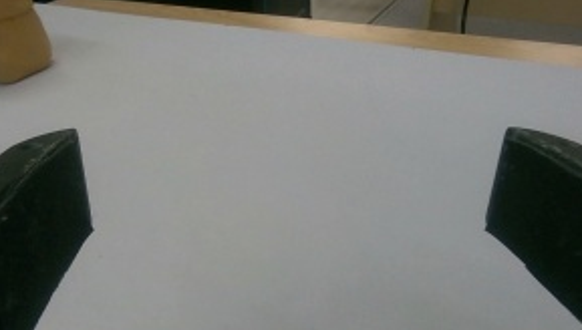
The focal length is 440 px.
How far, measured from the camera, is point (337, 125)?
30.1cm

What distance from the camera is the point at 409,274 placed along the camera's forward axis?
198 millimetres

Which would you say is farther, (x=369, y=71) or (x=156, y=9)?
(x=156, y=9)

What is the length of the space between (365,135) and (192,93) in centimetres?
14.9

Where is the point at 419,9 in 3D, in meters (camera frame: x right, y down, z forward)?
(0.749, -0.915, 2.608)

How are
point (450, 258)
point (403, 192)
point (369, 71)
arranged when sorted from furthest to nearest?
point (369, 71)
point (403, 192)
point (450, 258)

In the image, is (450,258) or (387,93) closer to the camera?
(450,258)

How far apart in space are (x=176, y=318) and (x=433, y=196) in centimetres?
14.5

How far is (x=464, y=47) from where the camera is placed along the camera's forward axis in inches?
17.45

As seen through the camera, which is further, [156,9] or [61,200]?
[156,9]

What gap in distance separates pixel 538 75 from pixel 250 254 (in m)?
0.267

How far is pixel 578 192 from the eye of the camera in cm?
7.5

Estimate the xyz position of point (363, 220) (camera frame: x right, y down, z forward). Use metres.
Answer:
(0.036, 0.028, 0.227)

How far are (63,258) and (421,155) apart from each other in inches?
8.84

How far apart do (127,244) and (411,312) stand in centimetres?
13.9

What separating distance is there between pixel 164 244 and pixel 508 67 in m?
0.297

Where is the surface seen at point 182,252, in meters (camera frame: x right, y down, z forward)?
(-0.054, 0.043, 0.214)

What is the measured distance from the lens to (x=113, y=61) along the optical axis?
0.415 m

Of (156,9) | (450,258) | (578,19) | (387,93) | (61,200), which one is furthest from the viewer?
(578,19)

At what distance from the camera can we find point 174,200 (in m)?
0.246

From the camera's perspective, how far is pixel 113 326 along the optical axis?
18.2cm

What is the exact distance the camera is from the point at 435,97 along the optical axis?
324 millimetres

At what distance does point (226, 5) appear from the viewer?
1.549m
